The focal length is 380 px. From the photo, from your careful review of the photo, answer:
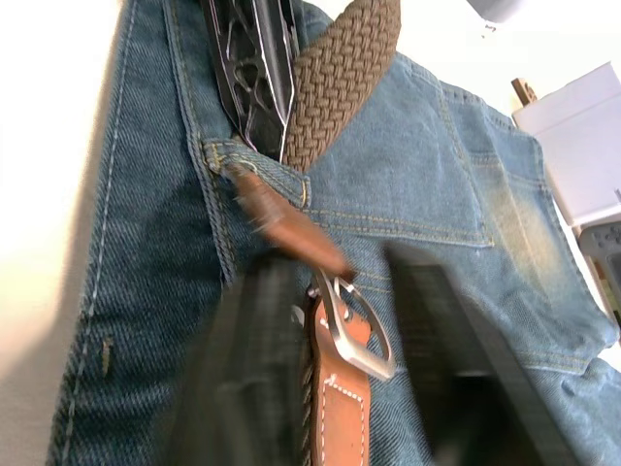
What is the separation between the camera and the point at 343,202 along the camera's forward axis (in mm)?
178

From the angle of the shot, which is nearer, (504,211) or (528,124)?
(504,211)

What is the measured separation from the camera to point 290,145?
0.153m

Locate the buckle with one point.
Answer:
(356, 332)

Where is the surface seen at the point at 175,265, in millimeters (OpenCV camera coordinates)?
(-38, 10, 107)

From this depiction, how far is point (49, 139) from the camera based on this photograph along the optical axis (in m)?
0.107

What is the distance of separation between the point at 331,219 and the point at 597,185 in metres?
0.506

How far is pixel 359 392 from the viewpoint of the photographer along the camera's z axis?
4.25 inches

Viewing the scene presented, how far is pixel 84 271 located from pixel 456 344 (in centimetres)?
9.1

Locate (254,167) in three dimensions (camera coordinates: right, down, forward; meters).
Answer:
(-0.020, -0.021, 0.133)

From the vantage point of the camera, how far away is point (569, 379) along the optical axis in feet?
0.798

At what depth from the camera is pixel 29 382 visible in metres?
0.083

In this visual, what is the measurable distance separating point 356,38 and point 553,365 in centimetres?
22.7

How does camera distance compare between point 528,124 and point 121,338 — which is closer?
point 121,338

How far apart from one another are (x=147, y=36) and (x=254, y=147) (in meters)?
0.055

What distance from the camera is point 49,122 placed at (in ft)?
0.357

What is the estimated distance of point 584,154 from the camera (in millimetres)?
511

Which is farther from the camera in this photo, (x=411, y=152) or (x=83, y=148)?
(x=411, y=152)
